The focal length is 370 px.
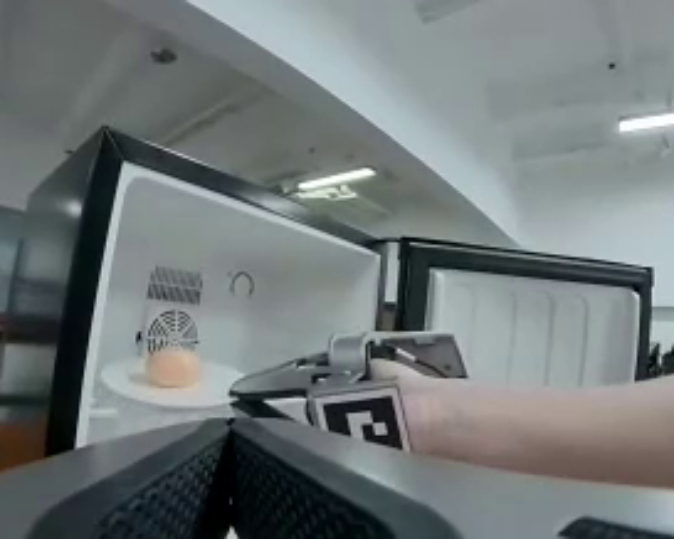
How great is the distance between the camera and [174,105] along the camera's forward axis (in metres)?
3.089

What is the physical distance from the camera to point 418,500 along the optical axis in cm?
6.7

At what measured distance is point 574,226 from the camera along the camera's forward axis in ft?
13.699

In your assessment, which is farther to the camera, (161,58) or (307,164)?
(307,164)

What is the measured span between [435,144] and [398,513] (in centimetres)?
281.7

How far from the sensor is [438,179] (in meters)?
2.721

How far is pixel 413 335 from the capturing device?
0.307 meters

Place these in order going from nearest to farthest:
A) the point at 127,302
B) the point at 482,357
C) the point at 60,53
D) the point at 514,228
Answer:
1. the point at 127,302
2. the point at 482,357
3. the point at 60,53
4. the point at 514,228

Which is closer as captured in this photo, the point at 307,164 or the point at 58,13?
the point at 58,13

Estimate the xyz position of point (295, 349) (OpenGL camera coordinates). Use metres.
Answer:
(-0.062, -0.125, -0.577)

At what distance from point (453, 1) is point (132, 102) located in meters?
2.938

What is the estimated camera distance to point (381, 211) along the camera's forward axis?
17.247 feet

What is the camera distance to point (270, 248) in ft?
1.545

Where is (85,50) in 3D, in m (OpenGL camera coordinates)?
(-1.897, 1.749, -2.184)

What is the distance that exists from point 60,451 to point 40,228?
8.57 inches

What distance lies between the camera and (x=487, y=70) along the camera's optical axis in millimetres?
3264

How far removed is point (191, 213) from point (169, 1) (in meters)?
1.224

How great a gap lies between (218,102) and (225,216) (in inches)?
130.07

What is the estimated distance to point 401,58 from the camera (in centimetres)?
233.6

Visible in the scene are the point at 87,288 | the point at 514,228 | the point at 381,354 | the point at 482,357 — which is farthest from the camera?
the point at 514,228

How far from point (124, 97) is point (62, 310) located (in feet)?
11.819

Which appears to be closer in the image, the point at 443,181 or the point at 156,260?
the point at 156,260

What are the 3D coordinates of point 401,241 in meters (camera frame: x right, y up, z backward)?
(0.087, 0.038, -0.517)
